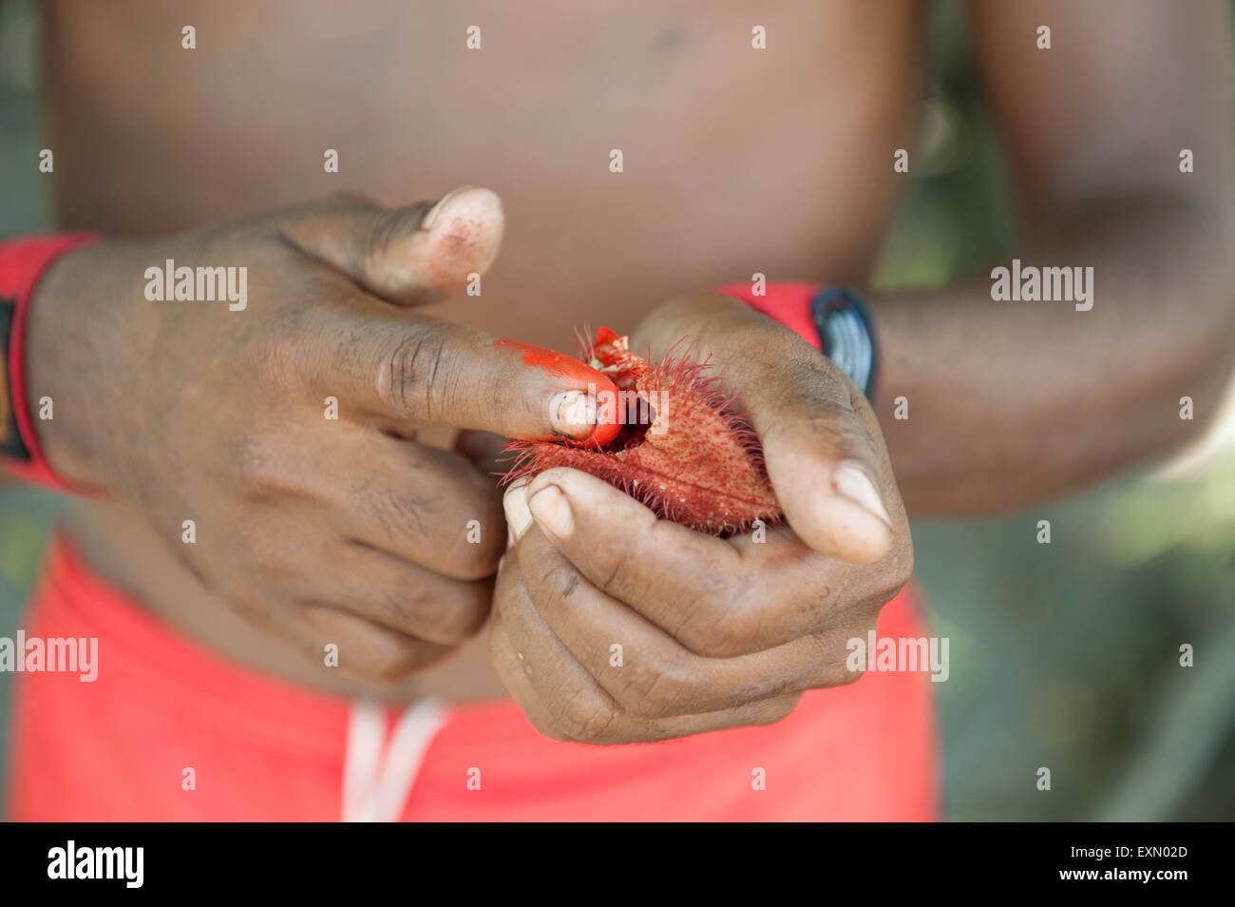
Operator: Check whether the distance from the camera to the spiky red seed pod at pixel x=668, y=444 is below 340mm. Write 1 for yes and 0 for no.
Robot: 1
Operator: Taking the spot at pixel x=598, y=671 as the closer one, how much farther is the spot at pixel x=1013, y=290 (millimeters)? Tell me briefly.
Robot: About 93mm.
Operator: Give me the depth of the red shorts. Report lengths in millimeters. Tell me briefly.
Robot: The depth is 328mm.
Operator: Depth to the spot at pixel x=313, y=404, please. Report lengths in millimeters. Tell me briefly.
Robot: Depth: 239mm.
